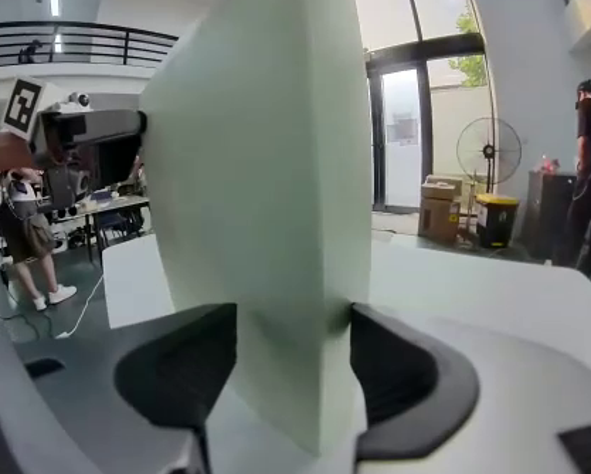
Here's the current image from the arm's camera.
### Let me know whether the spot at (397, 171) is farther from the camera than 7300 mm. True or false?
False

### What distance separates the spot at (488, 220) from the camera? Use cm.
Close to 179.6 cm.

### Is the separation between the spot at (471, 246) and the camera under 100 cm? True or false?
False

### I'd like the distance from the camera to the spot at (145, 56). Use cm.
I'd say 241.0 cm.

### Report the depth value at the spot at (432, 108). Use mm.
Depth: 2423 mm.

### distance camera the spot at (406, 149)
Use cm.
288.9 cm.

